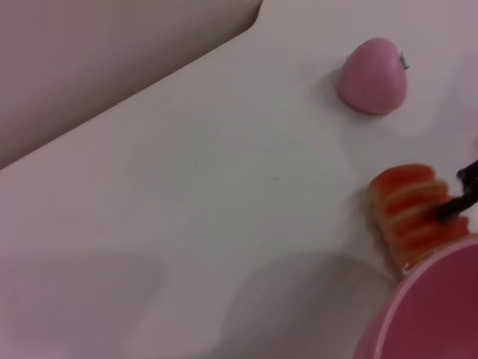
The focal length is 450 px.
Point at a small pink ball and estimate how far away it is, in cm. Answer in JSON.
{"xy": [373, 76], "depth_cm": 39.1}
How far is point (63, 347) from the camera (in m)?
0.276
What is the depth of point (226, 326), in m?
0.297
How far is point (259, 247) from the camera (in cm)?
33.0
